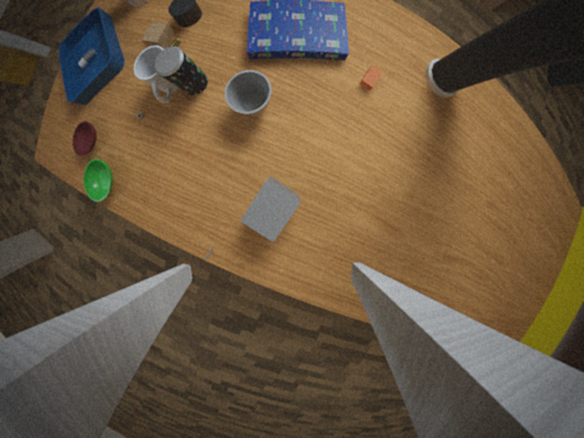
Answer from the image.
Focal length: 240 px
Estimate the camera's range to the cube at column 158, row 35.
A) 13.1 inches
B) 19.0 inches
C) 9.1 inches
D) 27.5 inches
A)
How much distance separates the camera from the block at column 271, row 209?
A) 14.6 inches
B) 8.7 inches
A)
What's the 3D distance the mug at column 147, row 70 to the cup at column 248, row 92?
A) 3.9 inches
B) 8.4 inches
B)
